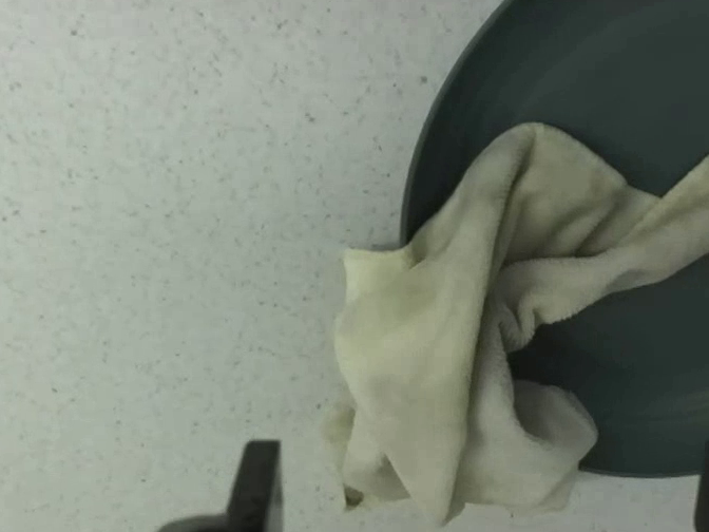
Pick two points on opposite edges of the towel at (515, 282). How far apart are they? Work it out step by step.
Real size ≈ 18.8 cm
Edges: (371, 499), (599, 158)
Size in the image = √((599 - 371)² + (499 - 158)²) = 410 px
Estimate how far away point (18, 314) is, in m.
0.370
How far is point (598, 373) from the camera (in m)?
0.377
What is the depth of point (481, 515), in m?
0.431
